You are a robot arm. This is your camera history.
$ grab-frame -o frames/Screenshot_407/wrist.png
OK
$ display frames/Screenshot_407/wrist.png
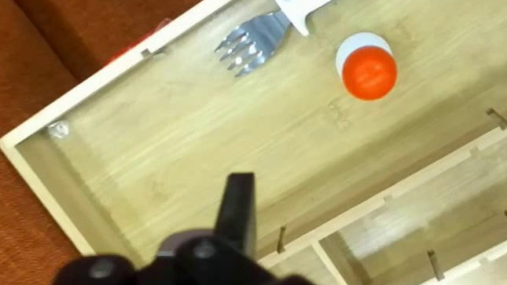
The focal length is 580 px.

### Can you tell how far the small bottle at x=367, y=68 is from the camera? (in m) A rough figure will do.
0.29

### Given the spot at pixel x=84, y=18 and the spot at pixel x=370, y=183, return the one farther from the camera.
spot at pixel x=84, y=18

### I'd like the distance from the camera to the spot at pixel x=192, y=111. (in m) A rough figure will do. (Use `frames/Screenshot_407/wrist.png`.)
0.38

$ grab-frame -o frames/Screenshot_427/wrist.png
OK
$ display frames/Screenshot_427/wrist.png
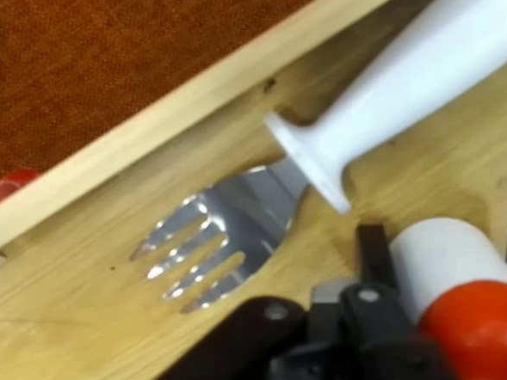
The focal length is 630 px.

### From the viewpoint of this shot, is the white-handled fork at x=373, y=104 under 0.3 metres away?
Yes

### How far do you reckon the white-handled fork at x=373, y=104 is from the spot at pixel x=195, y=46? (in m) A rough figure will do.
0.15

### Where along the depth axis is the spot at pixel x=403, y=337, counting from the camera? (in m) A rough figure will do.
0.10

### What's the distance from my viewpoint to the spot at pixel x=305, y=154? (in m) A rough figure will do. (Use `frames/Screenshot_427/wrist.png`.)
0.16

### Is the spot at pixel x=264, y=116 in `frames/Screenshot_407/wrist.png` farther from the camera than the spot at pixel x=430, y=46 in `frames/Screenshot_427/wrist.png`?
Yes

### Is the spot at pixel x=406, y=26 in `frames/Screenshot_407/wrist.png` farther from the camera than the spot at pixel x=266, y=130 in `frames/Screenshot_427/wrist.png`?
Yes

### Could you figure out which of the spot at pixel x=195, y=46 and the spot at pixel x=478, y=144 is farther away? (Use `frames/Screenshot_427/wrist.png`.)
spot at pixel x=195, y=46

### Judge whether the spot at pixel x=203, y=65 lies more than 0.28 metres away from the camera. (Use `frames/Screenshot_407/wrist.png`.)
Yes

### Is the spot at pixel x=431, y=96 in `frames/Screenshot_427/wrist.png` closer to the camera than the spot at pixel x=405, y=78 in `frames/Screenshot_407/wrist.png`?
Yes

